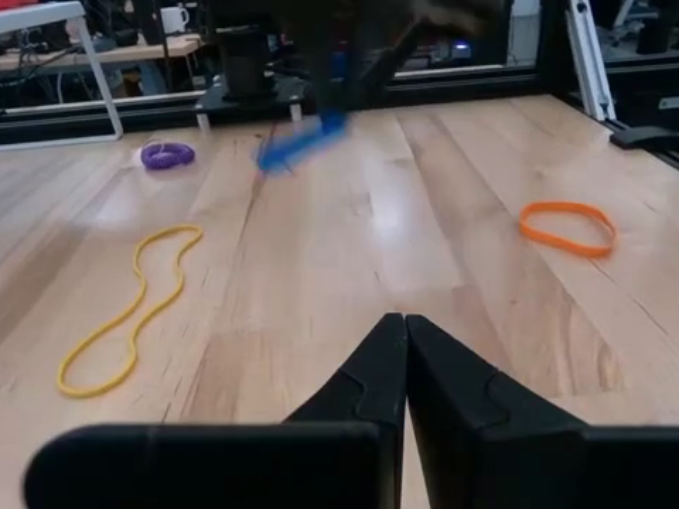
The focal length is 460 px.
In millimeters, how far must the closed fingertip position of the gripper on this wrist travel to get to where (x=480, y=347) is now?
113

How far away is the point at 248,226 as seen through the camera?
1.075 ft

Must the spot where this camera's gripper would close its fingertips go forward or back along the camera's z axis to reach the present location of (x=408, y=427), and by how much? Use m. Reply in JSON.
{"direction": "forward", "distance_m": 0.066}

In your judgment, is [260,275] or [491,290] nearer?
[491,290]

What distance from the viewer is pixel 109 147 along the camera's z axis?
0.514 metres

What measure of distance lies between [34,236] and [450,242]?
30.0 centimetres

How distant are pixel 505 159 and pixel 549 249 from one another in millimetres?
144

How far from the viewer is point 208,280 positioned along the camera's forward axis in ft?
0.904

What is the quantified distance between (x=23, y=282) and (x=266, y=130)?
11.39 inches

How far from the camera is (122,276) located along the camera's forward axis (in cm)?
28.9

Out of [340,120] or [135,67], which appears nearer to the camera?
[340,120]

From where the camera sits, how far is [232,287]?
267 millimetres

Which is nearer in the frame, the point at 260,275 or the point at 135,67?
the point at 260,275

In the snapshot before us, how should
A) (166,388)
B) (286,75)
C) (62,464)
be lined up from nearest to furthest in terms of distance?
(62,464), (166,388), (286,75)

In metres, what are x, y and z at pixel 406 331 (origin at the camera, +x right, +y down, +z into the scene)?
(0.014, 0.016, 0.093)

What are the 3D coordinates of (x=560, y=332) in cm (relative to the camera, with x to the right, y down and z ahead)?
(10.4, 3.7, 20.9)

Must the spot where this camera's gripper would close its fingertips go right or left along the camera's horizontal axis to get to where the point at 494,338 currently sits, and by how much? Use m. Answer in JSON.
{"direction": "right", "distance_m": 0.057}

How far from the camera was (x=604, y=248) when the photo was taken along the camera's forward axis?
0.256 m

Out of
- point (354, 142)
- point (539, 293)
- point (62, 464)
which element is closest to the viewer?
point (62, 464)

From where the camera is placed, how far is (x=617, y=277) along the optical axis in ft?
0.784

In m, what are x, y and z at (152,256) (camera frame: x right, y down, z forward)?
(-0.122, 0.001, 0.306)

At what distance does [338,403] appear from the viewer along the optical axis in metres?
0.064

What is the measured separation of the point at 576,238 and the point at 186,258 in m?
0.246

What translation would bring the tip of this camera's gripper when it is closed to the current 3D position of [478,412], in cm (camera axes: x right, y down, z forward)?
(0.3, 0.1, -4.8)

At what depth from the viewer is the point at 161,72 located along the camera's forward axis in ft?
6.530

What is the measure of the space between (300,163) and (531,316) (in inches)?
10.46

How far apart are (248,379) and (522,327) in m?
0.131
